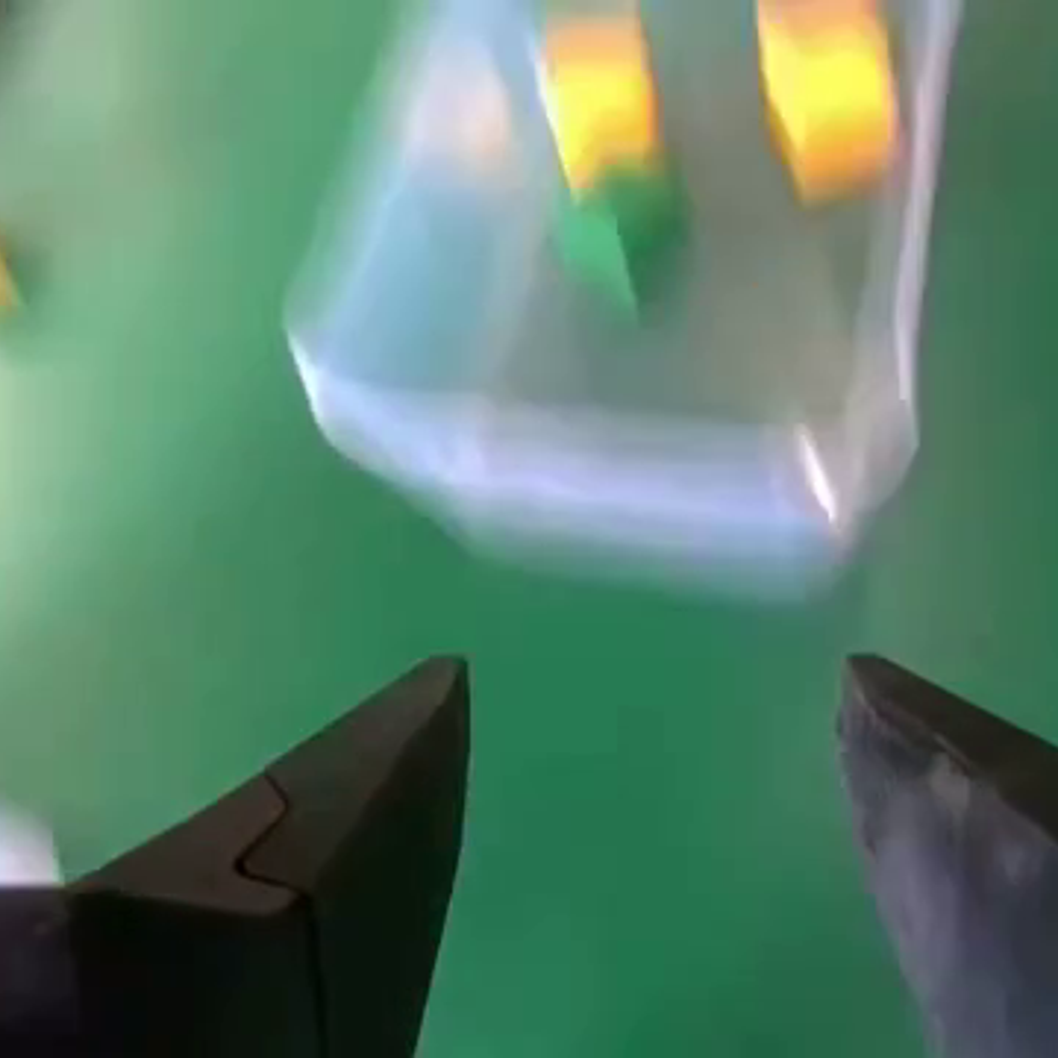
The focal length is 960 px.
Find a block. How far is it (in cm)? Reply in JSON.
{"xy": [827, 77], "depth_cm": 27.9}
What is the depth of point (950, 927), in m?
0.081
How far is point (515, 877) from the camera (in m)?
0.244
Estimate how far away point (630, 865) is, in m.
0.239
